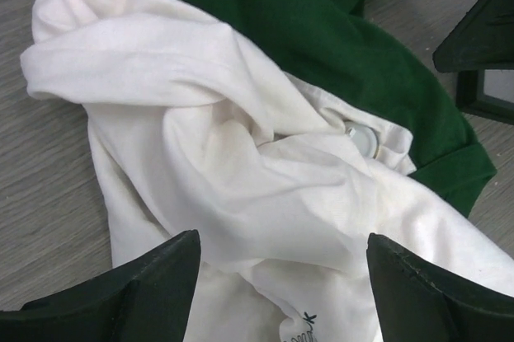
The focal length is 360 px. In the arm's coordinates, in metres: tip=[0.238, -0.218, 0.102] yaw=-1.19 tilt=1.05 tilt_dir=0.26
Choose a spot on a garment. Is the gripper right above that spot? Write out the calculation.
Garment: at (226, 157)
Going straight down, the gripper lands at: (271, 242)
Error right in the picture ~ -0.022 m
Error up in the picture ~ 0.043 m
Picture right, in the arm's axes = (cos(yaw), sin(yaw)) = (cos(-1.19), sin(-1.19)) = (0.372, -0.928)
Picture up, in the arm's axes = (-sin(yaw), cos(yaw)) = (0.928, 0.372)
Move = error right * picture right + error up * picture up = -0.022 * (0.372, -0.928) + 0.043 * (0.928, 0.372) = (0.032, 0.036) m
New position = tip + move = (0.238, -0.218) + (0.032, 0.036) = (0.270, -0.182) m
Length of the move = sqrt(0.032**2 + 0.036**2) = 0.048 m
Lined up (within 0.02 m)? 0.048 >= 0.02, so no
